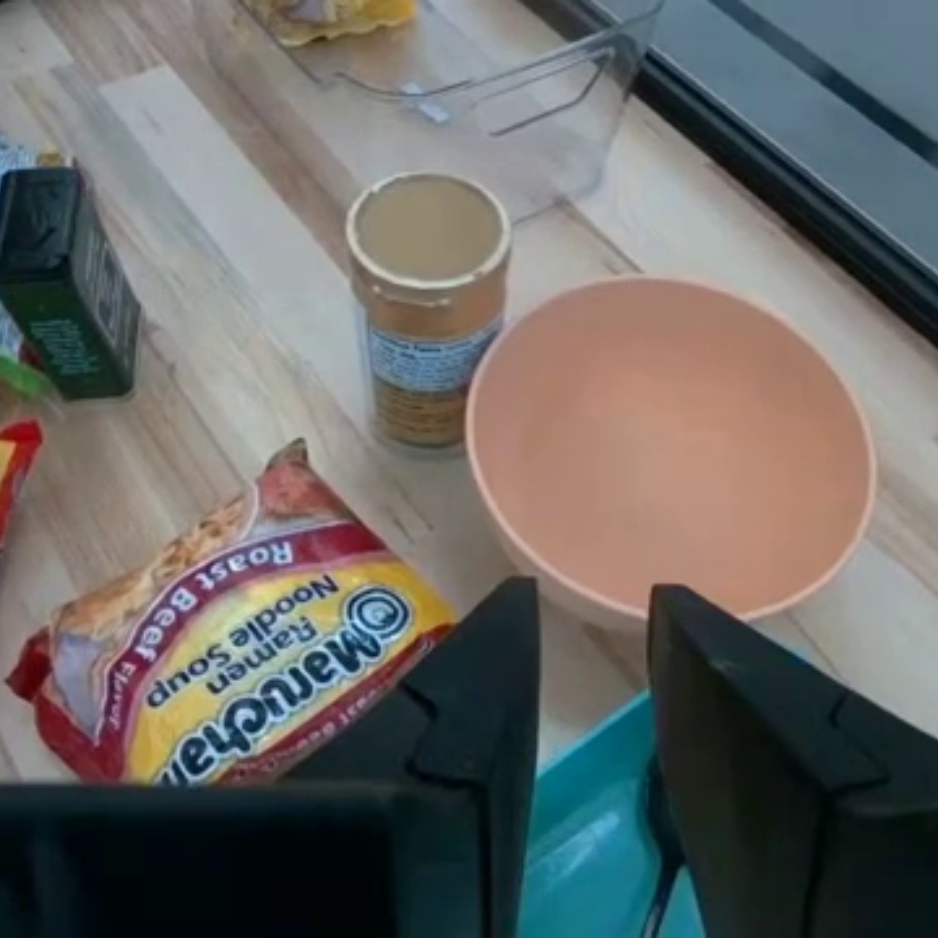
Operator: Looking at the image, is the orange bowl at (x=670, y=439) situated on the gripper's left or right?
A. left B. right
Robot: B.
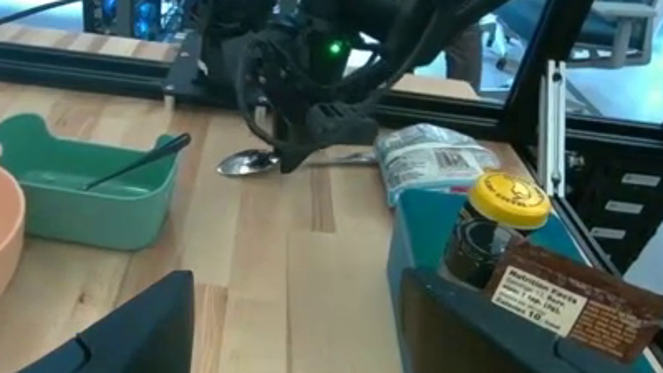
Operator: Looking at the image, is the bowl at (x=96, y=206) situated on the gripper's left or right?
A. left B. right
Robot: A.
